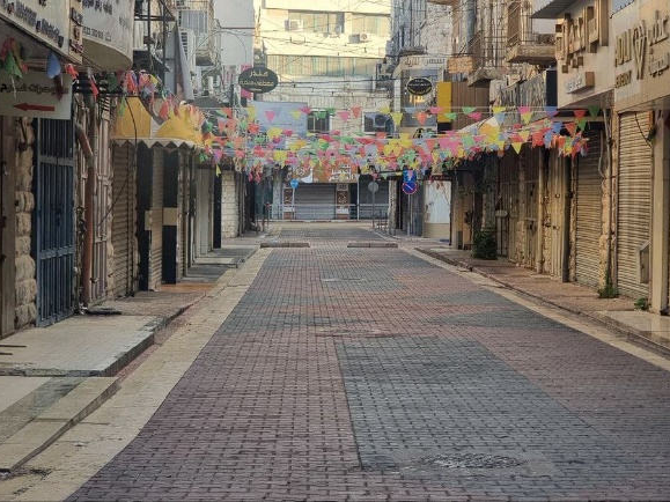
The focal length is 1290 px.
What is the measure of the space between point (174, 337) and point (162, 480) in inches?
360

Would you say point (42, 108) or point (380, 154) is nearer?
point (42, 108)

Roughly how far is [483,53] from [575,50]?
14095 millimetres

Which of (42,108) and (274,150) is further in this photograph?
(274,150)

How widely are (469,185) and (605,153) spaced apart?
1985cm

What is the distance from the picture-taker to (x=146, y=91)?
19819 millimetres

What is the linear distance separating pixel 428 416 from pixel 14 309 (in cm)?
680

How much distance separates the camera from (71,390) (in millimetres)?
11480

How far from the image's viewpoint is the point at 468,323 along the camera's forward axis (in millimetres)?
18875

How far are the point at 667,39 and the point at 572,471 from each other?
10.9 metres

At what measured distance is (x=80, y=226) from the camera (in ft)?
62.4

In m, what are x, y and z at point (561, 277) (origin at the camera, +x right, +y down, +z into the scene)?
(4.88, 0.56, 27.65)

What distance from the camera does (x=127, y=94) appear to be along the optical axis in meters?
19.6

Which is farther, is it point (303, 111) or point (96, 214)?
point (303, 111)

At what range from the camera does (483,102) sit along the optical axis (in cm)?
4251

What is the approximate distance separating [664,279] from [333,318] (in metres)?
5.12

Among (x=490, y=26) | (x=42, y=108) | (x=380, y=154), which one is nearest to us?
(x=42, y=108)

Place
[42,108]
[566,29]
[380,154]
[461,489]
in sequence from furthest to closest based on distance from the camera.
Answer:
[380,154]
[566,29]
[42,108]
[461,489]

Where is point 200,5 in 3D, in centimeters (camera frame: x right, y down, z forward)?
(-489, -895, 4703)

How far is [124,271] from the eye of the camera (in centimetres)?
2310

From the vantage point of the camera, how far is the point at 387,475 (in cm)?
814

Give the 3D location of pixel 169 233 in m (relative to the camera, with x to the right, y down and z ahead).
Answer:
(-3.35, -0.36, 26.14)

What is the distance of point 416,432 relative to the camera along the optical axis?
31.9 feet
